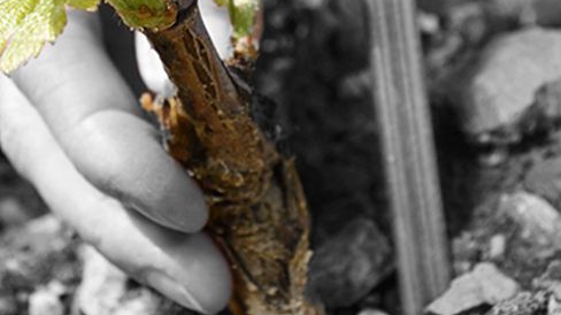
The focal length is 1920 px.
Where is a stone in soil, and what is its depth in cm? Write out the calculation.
Position in the image: (350, 263)
Opposite edges: (320, 298), (379, 231)
Size in pixels = √((379 − 320)² + (298 − 231)²) = 89 px
Physical size ≈ 2.6 cm
Depth = focal length × physical size / size in pixels = 1920 × 2.6 / 89 = 56.1 cm
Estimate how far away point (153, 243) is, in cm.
53.8
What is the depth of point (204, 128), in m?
0.496
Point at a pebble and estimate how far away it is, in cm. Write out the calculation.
Position in the image: (474, 291)
Opposite edges: (427, 309), (509, 277)
Size in pixels = √((509 − 427)² + (309 − 277)²) = 88 px
Physical size ≈ 2.5 cm
Depth = focal length × physical size / size in pixels = 1920 × 2.5 / 88 = 54.5 cm
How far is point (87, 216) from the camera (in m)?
0.557
